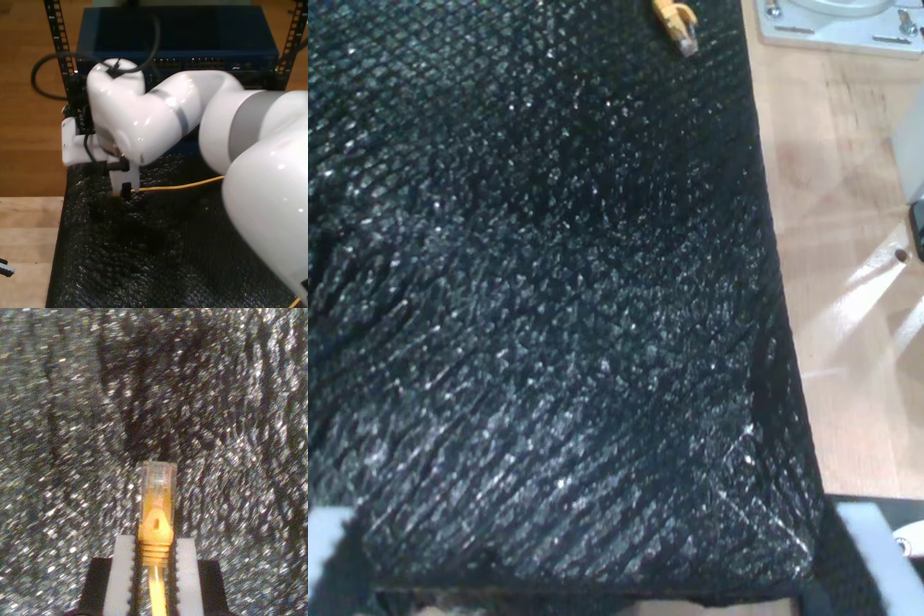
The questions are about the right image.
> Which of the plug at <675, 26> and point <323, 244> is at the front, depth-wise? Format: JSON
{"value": "point <323, 244>"}
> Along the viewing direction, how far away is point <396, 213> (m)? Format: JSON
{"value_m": 0.328}
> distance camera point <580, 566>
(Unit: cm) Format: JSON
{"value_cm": 26.3}
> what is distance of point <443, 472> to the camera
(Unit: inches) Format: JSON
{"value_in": 10.6}
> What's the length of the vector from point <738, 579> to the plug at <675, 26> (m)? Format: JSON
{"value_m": 0.301}
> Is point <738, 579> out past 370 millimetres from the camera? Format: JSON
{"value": false}
